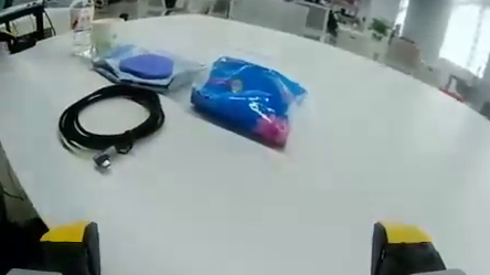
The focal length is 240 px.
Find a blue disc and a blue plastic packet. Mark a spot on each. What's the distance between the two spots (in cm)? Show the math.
Blue disc: at (145, 65), depth ≈ 37.5 cm
Blue plastic packet: at (245, 95), depth ≈ 27.6 cm
Difference across the image ≈ 17.8 cm
Depth difference = 37.5 - 27.6 = 9.9 cm
Distance = √(difference across the image² + depth difference²) = √(17.8² + 9.9²) = 20.4 cm
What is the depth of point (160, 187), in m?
0.185
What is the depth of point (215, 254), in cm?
14.1
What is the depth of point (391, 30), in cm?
277.5
